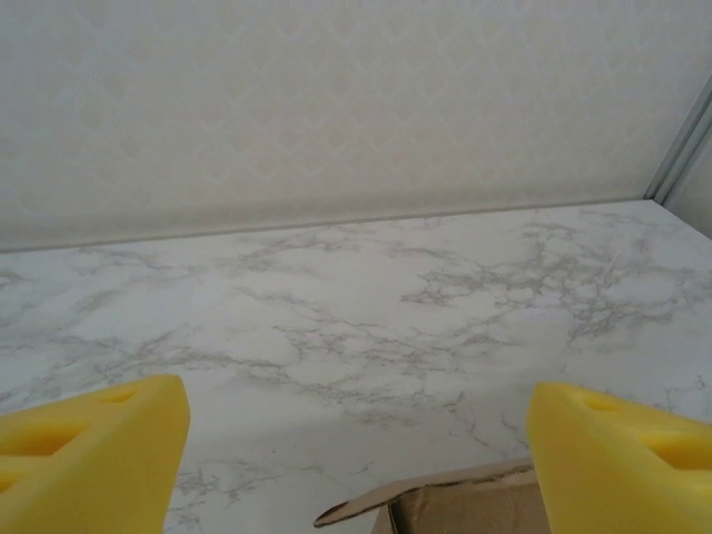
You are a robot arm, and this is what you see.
### In terms of depth, which comes first from the camera: the surface at 115,439 or the surface at 537,132?
the surface at 115,439

### Report the depth value at the surface at 219,43. Give it in centimeters.
47.6 centimetres

### The surface at 118,59 is less than 20 centimetres from camera, true? True or false?
false

### What's the z-distance of the surface at 318,504 from the camera in centimeters?
33.7 centimetres

### Please tell me the depth of the surface at 603,248 as seen from the camera. Give it in centimeters.
65.0 centimetres

### please estimate depth for the surface at 333,70
Give it in centimeters.
52.8 centimetres

### If I drew a straight line from the surface at 219,43 to the surface at 333,70, how long would it be in centimeters?
13.3 centimetres

